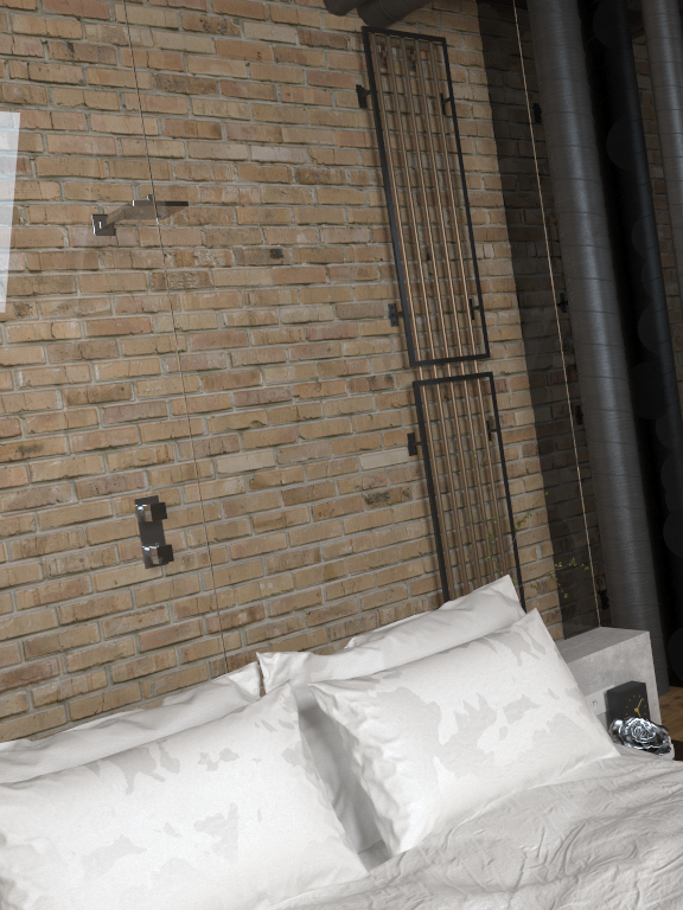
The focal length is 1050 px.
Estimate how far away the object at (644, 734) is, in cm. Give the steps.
Edge pixels: (610, 725), (672, 743)
True size ≈ 18.4 cm
Apparent size = √((672 − 610)² + (743 − 725)²) = 65 px
Depth = focal length × true size / apparent size = 1050 × 18.4 / 65 = 297.2 cm
